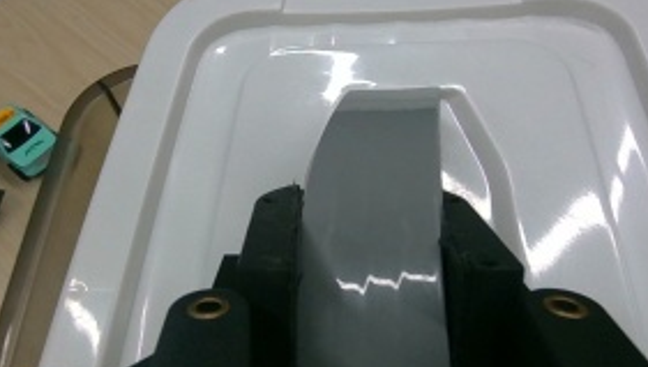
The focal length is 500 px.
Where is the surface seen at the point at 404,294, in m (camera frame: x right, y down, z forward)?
(0.014, 0.019, 0.088)

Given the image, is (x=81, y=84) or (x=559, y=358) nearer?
(x=559, y=358)

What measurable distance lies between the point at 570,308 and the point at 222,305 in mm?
52

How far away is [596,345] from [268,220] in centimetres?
5.8

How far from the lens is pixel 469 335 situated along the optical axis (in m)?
0.082

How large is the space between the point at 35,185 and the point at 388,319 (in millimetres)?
358

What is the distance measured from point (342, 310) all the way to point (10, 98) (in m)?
0.431

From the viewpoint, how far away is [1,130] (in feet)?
1.165

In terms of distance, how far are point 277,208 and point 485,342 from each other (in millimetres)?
50

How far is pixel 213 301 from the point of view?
0.075m

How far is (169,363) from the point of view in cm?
6.1

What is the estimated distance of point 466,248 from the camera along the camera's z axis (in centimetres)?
8.6

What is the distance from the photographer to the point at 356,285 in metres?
0.090

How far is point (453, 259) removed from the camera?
0.281 feet

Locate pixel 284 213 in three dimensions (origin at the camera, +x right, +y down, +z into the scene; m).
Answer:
(-0.008, 0.006, 0.103)

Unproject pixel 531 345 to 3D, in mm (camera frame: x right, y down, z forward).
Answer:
(29, 22, 69)

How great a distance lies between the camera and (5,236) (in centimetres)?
34.1

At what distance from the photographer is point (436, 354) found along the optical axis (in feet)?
0.268
